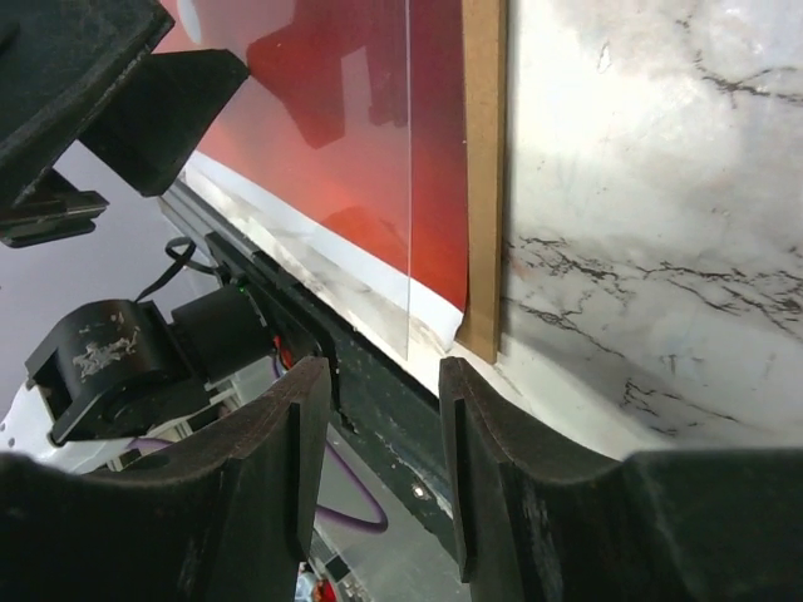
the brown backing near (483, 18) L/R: right
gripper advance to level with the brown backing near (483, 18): 4.0 cm
